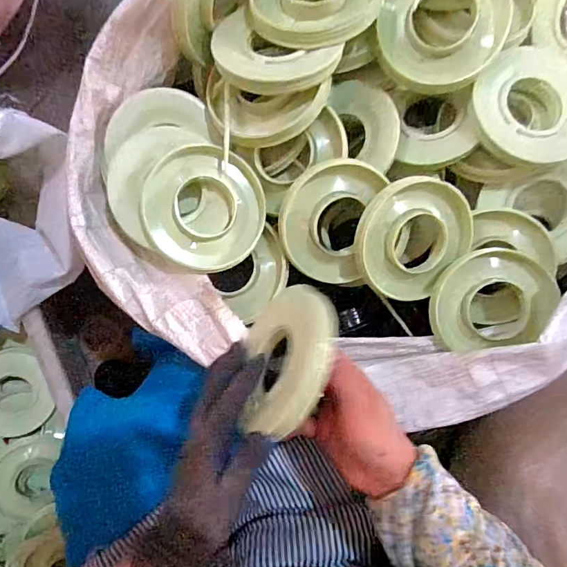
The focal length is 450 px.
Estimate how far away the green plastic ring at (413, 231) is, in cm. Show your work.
Edges: (412, 176), (412, 301)
Physical span ~ 14.0 cm
Apparent span = 301 - 176 = 125 px
Depth = focal length * physical span / apparent span = 450 * 14.0 / 125 = 50.4 cm
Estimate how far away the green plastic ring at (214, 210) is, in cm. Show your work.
Edges: (202, 144), (202, 273)
Physical span ~ 13.9 cm
Apparent span = 273 - 144 = 129 px
Depth = focal length * physical span / apparent span = 450 * 13.9 / 129 = 48.5 cm
